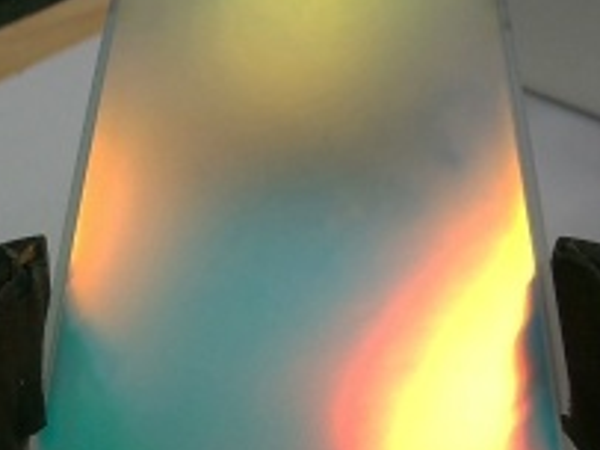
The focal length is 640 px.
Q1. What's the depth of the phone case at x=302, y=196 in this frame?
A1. Approximately 3.9 inches.

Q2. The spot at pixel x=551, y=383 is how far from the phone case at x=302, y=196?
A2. Approximately 1.7 inches.

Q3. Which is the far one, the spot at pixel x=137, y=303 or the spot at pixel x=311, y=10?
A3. The spot at pixel x=311, y=10.

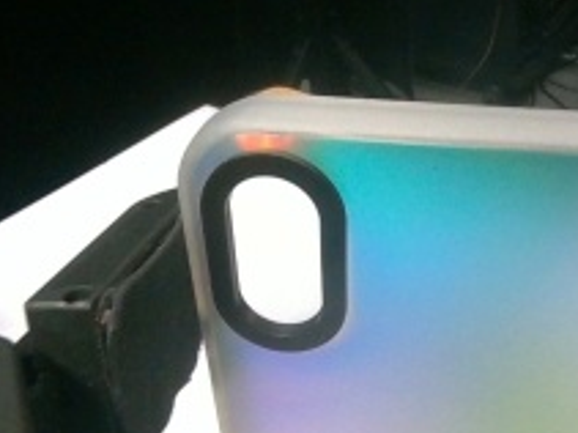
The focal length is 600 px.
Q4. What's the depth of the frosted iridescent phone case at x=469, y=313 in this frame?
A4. Approximately 2.9 inches.

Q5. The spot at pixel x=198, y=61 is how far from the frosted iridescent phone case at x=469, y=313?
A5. Approximately 58.0 inches.

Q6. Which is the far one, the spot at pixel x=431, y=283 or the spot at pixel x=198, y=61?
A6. The spot at pixel x=198, y=61.

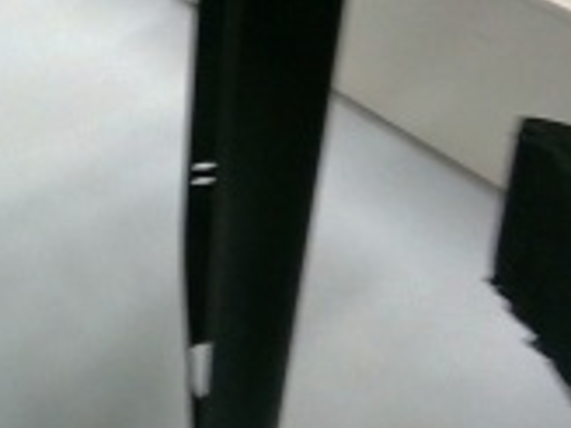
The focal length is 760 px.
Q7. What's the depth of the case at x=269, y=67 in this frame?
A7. Approximately 3.1 inches.

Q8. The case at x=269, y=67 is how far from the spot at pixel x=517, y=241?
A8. Approximately 1.7 inches.

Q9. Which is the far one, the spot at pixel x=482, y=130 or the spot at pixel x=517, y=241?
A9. The spot at pixel x=482, y=130.

